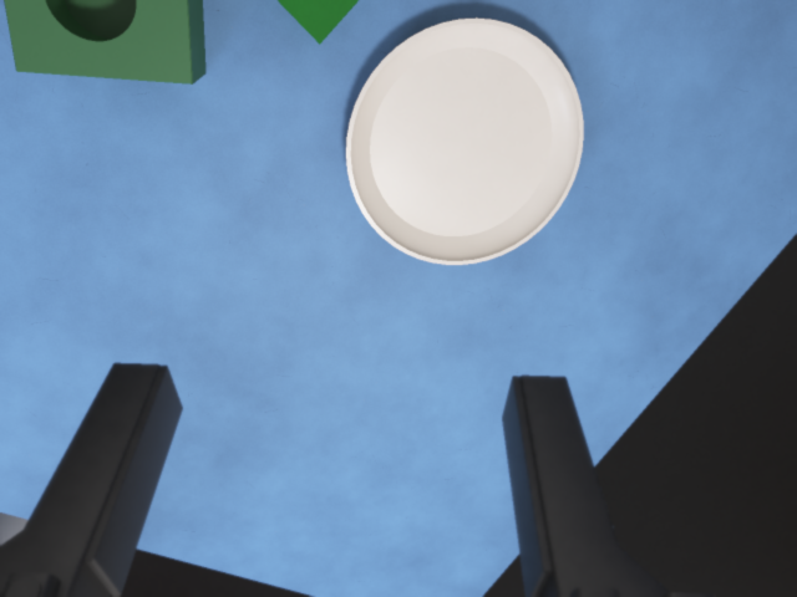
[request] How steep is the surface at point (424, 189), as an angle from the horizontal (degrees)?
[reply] About 0 degrees.
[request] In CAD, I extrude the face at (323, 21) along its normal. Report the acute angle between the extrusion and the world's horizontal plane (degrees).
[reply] About 90 degrees.
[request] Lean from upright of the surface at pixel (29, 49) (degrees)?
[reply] About 90 degrees.
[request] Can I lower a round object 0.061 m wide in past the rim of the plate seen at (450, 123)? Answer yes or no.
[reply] Yes.
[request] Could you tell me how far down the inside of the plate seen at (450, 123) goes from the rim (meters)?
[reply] About 0.011 m.
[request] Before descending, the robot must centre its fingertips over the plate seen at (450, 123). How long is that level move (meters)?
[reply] About 0.090 m.
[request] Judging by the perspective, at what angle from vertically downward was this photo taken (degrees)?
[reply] About 28 degrees.
